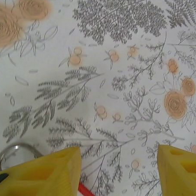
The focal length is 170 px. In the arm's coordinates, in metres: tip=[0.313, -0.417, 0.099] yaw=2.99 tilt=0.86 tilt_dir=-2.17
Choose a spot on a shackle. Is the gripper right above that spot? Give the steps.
Shackle: at (14, 155)
Spot straight below the gripper: (81, 150)
Offset right in the image ≈ -0.055 m
Offset up in the image ≈ -0.002 m
Image right, in the arm's axes = (cos(yaw), sin(yaw)) = (cos(2.99), sin(2.99)) = (-0.989, 0.151)
Image up, in the arm's axes = (-sin(yaw), cos(yaw)) = (-0.151, -0.989)
Move = offset right · image right + offset up · image up = -0.055 · (-0.989, 0.151) + (-0.002) · (-0.151, -0.989) = (0.055, -0.006) m
New position = tip + move = (0.313, -0.417) + (0.055, -0.006) = (0.368, -0.423) m
Distance to move = √(0.055² + (-0.006)²) = 0.055 m
Lined up (within 0.02 m)? 0.055 ≥ 0.02, so no
